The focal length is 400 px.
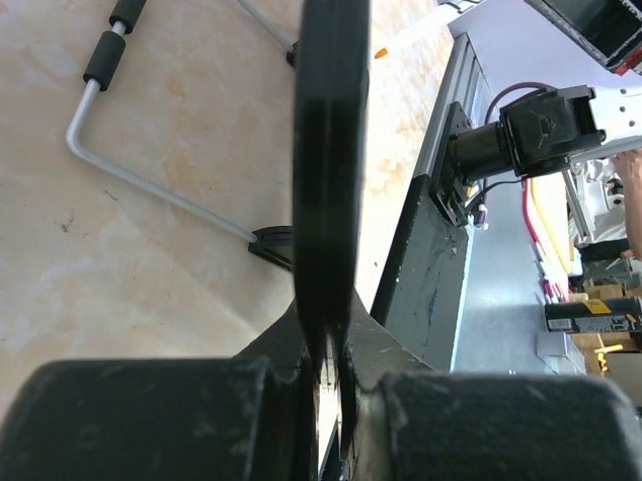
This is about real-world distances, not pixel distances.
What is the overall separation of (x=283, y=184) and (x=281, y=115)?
0.163 ft

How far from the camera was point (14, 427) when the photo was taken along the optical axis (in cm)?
3.8

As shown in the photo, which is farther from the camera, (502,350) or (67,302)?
(502,350)

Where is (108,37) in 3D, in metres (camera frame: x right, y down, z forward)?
(-0.098, -0.093, 0.182)

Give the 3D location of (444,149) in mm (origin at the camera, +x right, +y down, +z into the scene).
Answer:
(150, -111, 479)

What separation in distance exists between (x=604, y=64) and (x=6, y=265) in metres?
0.292

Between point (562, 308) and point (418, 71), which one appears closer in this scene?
point (418, 71)

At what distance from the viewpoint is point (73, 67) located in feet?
0.564

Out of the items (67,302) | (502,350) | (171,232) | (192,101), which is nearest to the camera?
(67,302)

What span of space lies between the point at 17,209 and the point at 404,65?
419mm

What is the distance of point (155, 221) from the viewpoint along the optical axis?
0.189 m

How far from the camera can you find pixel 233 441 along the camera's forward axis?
36mm

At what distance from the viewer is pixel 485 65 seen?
719 mm

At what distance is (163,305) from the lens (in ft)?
0.606

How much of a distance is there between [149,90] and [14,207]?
0.280ft

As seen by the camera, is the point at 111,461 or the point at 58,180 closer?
the point at 111,461

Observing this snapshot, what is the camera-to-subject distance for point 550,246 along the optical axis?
2.851ft

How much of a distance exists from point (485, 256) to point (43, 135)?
0.520 m

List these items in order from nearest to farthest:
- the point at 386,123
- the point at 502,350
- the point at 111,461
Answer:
the point at 111,461 < the point at 386,123 < the point at 502,350

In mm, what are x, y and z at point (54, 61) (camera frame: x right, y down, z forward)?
(-113, -76, 167)

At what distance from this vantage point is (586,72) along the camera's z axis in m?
0.684

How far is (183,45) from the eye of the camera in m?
0.220

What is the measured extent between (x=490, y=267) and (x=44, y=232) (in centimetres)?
53.2
